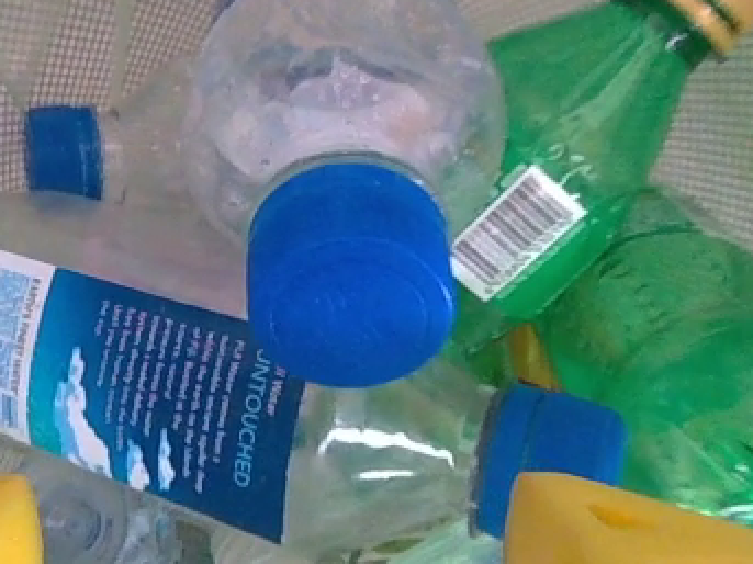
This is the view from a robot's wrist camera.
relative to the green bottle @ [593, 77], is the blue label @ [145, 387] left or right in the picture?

Left

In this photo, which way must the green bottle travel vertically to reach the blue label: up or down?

Down

